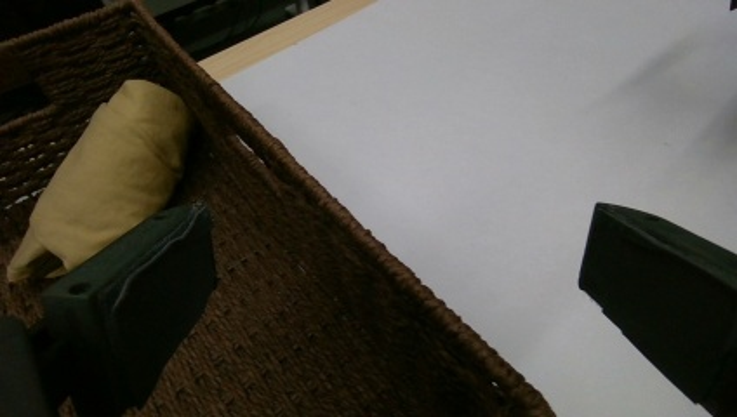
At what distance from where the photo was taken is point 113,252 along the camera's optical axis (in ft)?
0.218

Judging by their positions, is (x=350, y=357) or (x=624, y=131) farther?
(x=624, y=131)

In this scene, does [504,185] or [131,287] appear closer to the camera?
[131,287]

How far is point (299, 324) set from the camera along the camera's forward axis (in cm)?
23.8

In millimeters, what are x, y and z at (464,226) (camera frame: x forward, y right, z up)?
(279, 71, -13)

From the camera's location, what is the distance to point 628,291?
0.256 ft

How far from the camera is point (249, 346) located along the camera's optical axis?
232mm

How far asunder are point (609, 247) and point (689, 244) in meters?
0.014

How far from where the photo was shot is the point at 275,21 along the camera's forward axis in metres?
1.803

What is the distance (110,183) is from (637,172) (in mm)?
393

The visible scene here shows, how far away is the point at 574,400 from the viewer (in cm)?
20.5

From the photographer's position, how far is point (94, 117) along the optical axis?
0.281m

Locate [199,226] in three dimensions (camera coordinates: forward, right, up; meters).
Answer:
(0.082, -0.037, -0.004)

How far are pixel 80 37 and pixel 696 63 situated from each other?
552 mm

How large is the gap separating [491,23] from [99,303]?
50.2 centimetres

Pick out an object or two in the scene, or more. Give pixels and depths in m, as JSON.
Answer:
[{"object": "white bench", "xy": [487, 113], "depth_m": 0.354}]

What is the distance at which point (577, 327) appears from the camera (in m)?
0.228

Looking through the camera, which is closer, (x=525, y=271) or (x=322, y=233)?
(x=322, y=233)
